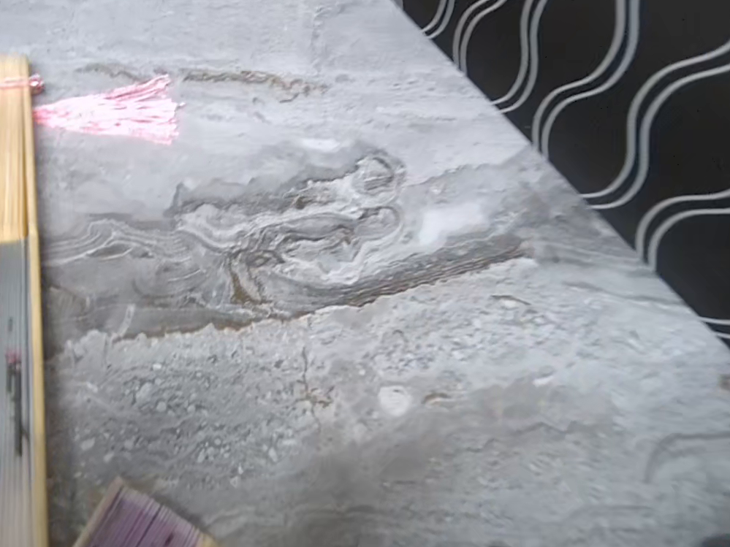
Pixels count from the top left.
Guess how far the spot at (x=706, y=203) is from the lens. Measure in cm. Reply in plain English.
Relative to the camera, the spot at (x=706, y=203) sits at a depth of 24.3 cm.

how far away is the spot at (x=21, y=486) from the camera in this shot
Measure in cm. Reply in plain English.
The spot at (x=21, y=486) is at a depth of 11.4 cm.

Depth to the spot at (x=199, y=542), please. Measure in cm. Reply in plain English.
The depth of the spot at (x=199, y=542) is 12.4 cm.

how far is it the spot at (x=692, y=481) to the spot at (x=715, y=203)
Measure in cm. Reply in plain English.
The spot at (x=692, y=481) and the spot at (x=715, y=203) are 11.0 cm apart.

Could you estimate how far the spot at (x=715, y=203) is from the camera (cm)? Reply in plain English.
The spot at (x=715, y=203) has a depth from the camera of 24.0 cm.

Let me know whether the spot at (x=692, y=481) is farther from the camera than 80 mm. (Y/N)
Y.

